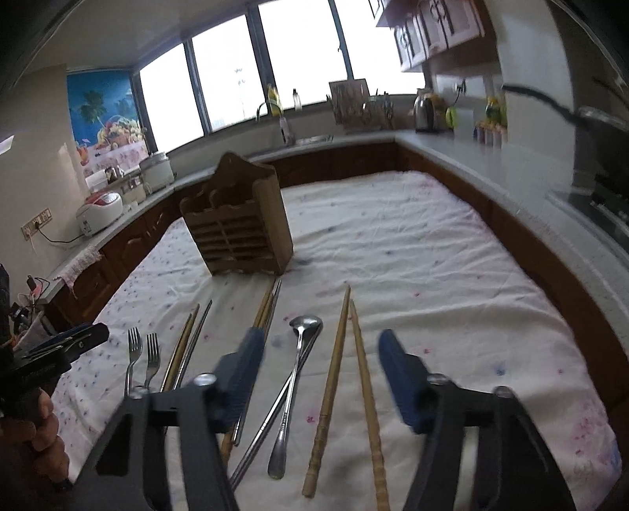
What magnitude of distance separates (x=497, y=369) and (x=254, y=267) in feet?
1.113

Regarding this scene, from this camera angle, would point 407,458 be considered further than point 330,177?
No

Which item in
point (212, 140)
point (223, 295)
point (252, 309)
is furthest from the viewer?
point (212, 140)

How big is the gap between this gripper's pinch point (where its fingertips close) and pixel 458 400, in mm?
82

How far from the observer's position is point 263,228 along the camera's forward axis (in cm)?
31.2

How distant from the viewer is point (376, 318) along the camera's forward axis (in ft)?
0.820

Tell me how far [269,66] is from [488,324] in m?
2.186

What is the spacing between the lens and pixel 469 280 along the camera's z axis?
0.842ft

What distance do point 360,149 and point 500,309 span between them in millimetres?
1217

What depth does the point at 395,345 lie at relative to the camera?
0.311 feet

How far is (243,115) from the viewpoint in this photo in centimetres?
169.2

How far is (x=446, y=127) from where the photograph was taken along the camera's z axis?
1.197 m

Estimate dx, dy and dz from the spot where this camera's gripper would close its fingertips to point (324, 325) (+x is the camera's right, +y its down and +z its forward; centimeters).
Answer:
(0.5, 2.4, 12.8)

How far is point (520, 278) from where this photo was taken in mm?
234

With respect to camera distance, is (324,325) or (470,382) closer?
(470,382)

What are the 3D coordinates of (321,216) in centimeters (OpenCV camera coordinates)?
(0.5, -10.8, 48.9)

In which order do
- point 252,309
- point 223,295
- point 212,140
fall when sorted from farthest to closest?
1. point 212,140
2. point 223,295
3. point 252,309

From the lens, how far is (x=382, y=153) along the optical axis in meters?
1.200

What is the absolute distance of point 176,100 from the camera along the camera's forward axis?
155.0 centimetres

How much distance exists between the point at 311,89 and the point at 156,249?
173.8cm

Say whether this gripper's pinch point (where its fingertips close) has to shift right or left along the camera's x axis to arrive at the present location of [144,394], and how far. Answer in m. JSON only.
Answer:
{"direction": "left", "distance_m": 0.061}

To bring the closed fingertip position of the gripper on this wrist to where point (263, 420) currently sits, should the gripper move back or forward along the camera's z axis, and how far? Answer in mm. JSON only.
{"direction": "forward", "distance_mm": 47}

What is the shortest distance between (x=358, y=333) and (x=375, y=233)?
0.208m

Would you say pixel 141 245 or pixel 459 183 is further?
pixel 141 245

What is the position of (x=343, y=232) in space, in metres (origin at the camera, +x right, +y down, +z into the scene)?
(0.042, -0.065, 0.418)

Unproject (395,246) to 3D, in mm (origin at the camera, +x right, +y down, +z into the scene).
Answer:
(115, -35, 350)

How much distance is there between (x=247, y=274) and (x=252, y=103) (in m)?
1.943
